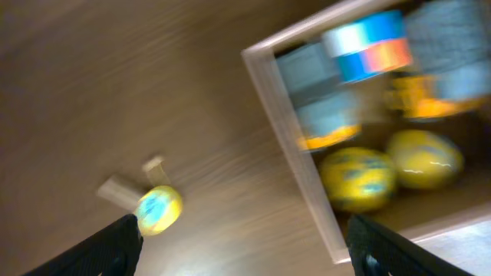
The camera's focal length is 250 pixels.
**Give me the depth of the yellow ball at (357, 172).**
~22.8 cm

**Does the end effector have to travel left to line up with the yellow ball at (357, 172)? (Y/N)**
N

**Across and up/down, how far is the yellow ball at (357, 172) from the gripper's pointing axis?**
10.2 cm to the right / 5.6 cm down

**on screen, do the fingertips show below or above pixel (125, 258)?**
above

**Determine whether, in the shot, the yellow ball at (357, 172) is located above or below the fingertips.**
above

